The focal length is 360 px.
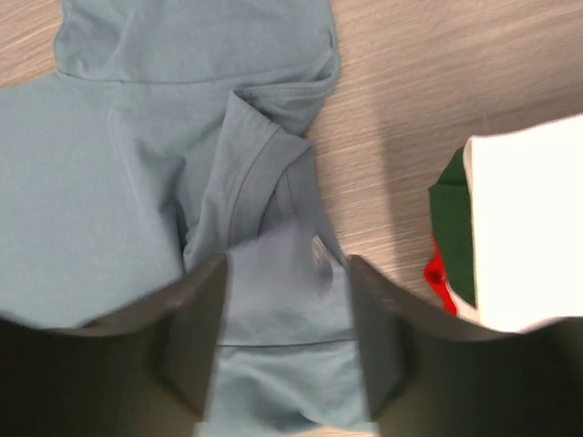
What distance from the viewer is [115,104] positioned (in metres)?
0.288

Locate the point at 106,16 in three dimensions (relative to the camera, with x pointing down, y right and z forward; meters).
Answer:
(-0.164, -0.152, 0.288)

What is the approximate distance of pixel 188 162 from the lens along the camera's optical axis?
287 mm

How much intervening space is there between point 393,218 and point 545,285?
13.2 cm

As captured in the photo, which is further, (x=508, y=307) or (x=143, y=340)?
(x=508, y=307)

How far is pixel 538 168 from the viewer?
13.2 centimetres

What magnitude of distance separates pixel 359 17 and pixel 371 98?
0.057 metres

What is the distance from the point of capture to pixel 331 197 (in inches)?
10.58

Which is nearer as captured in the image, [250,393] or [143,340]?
[143,340]

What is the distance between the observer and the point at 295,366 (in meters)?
0.294

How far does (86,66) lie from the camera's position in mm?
285

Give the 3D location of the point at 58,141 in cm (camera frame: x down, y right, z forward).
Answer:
(-6.8, -20.8, 31.4)

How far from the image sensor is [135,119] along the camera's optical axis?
28.6 centimetres

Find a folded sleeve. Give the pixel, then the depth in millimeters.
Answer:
(246,164), 261 millimeters

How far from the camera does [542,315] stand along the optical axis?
0.134 m

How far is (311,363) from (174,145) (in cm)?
20.9

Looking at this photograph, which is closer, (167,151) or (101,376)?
(101,376)

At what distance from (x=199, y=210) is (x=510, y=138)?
0.736 ft
